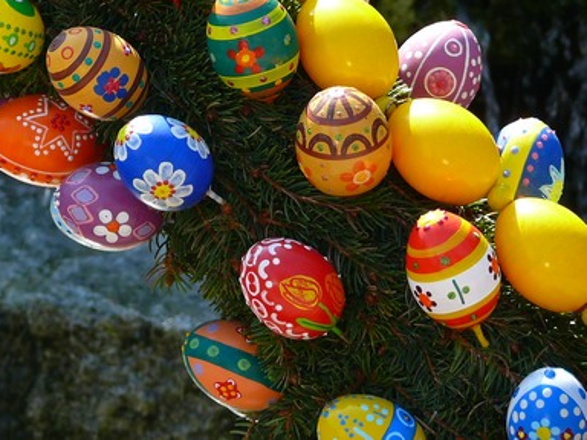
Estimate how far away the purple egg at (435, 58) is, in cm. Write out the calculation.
Edge pixels: (455, 20), (455, 104)
Physical span ≈ 4.2 cm
Apparent span = 104 - 20 = 84 px
Focal length ≈ 4950 px
Depth = focal length * physical span / apparent span = 4950 * 4.2 / 84 = 247.5 cm
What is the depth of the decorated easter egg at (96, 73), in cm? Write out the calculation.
Edge pixels: (48, 73), (147, 73)
Physical span ≈ 4.9 cm
Apparent span = 147 - 48 = 99 px
Depth = focal length * physical span / apparent span = 4950 * 4.9 / 99 = 245.0 cm
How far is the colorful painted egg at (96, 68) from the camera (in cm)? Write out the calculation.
Edge pixels: (47, 72), (147, 72)
Physical span ≈ 4.9 cm
Apparent span = 147 - 47 = 100 px
Depth = focal length * physical span / apparent span = 4950 * 4.9 / 100 = 242.6 cm
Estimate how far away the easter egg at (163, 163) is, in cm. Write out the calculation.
Edge pixels: (114, 163), (213, 163)
Physical span ≈ 4.8 cm
Apparent span = 213 - 114 = 99 px
Depth = focal length * physical span / apparent span = 4950 * 4.8 / 99 = 240.0 cm
